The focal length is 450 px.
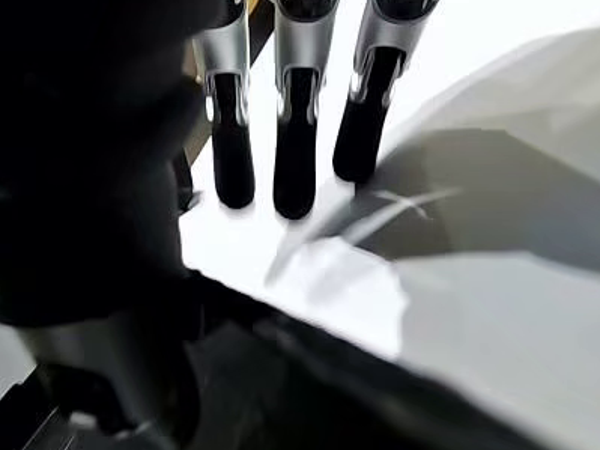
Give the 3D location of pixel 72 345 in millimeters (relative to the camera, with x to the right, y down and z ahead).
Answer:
(-35, 18, 69)

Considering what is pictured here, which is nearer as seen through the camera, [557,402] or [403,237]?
[557,402]

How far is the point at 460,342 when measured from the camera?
0.256 ft

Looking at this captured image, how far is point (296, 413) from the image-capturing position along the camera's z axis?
7.9 cm

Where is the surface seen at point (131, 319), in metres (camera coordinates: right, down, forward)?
(-0.026, 0.015, 0.071)

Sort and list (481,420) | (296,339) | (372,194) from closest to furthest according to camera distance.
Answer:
1. (481,420)
2. (296,339)
3. (372,194)

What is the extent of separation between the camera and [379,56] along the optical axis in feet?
0.420

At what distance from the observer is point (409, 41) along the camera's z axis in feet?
0.414

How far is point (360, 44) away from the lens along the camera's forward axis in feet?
0.419

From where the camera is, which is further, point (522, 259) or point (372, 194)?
point (372, 194)

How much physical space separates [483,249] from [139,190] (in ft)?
0.215

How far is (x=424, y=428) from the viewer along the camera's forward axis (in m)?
0.065

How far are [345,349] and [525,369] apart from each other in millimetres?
28

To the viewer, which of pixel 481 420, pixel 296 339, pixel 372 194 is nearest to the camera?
pixel 481 420

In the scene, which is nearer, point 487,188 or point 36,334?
point 36,334

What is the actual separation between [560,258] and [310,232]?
0.082m

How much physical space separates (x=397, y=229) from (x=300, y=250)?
0.041 metres

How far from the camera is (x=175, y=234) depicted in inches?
2.69

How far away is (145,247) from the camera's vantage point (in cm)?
6.3

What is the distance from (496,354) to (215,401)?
0.057 metres

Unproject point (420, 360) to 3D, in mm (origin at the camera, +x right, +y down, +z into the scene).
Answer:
(19, 21, 77)

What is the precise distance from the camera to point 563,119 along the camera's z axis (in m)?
0.100

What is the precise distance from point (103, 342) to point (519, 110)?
10.6cm
